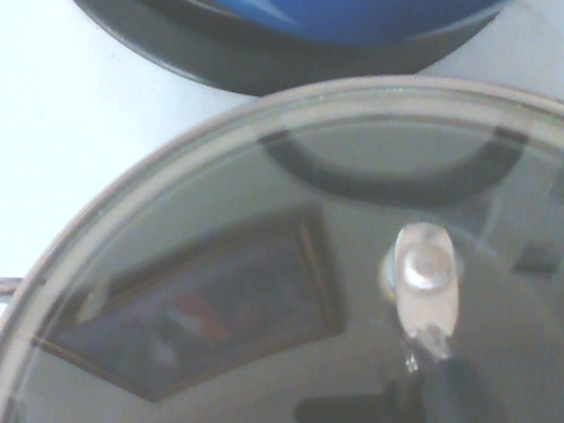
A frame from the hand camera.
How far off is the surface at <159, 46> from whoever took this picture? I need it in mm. ~287 millimeters.
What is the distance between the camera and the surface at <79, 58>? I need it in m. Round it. ~0.29 meters.
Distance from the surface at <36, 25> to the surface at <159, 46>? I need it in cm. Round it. ~4 centimeters.
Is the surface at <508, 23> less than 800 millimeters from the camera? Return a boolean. True
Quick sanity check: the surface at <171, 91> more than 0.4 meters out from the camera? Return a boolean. False
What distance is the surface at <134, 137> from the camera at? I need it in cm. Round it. ~29 centimeters.
